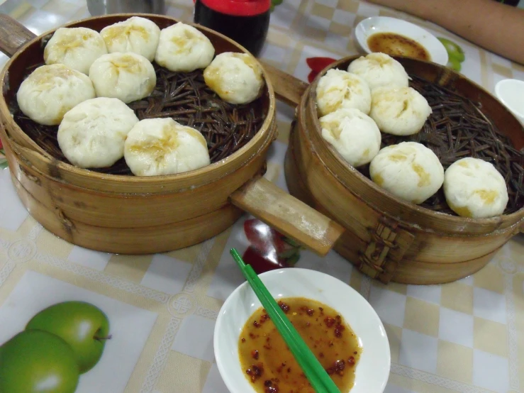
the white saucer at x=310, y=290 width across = 12 cm
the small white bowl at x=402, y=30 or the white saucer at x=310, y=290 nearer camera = the white saucer
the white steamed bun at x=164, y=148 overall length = 6 cm
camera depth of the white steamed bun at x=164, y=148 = 44 cm
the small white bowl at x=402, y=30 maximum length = 11 cm
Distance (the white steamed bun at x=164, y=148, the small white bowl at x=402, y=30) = 44 cm
